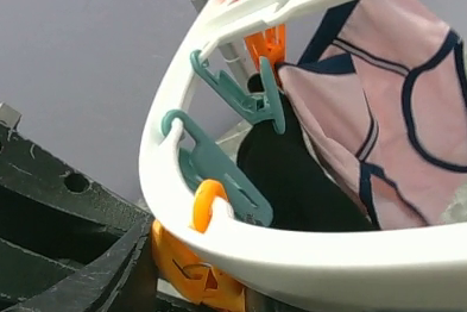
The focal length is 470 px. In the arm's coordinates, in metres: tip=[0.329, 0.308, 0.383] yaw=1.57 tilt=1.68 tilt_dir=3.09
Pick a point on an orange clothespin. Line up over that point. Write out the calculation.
Orange clothespin: pixel (201, 281)
Going straight down, the gripper lands at: (200, 229)
Gap right in the picture ~ -0.001 m
Gap up in the picture ~ -0.017 m
Picture right, in the arm's axes = (cos(yaw), sin(yaw)) = (cos(1.57), sin(1.57)) = (0.001, 1.000)
Picture up, in the arm's axes = (-sin(yaw), cos(yaw)) = (-1.000, 0.001)
Move = gap right * picture right + gap up * picture up = -0.001 * (0.001, 1.000) + (-0.017) * (-1.000, 0.001) = (0.017, -0.001) m
Goal = tip + move = (0.329, 0.308) + (0.017, -0.001) = (0.346, 0.307) m
Length of the move = sqrt(0.017**2 + (-0.001)**2) = 0.017 m
Lined up before the move (within 0.02 m)? 0.017 < 0.02, so yes
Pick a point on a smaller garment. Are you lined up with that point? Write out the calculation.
Smaller garment: pixel (262, 162)
Going straight down, the gripper lands at: (200, 229)
Gap right in the picture ~ 0.018 m
Gap up in the picture ~ 0.033 m
Picture right, in the arm's axes = (cos(yaw), sin(yaw)) = (cos(1.57), sin(1.57)) = (0.001, 1.000)
Picture up, in the arm's axes = (-sin(yaw), cos(yaw)) = (-1.000, 0.001)
Move = gap right * picture right + gap up * picture up = 0.018 * (0.001, 1.000) + 0.033 * (-1.000, 0.001) = (-0.033, 0.018) m
Goal = tip + move = (0.329, 0.308) + (-0.033, 0.018) = (0.296, 0.326) m
Length of the move = sqrt((-0.033)**2 + 0.018**2) = 0.038 m
Lined up (within 0.02 m)? 0.038 >= 0.02, so no
